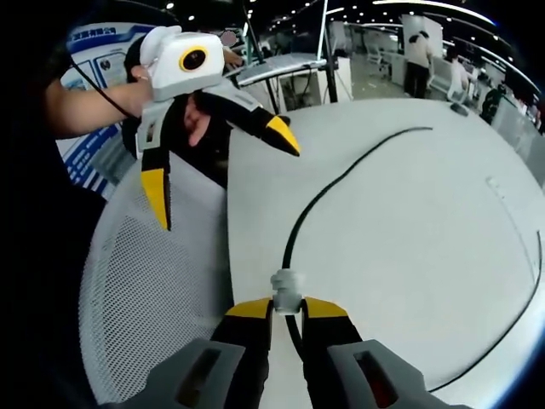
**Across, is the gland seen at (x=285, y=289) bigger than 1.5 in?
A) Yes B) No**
B

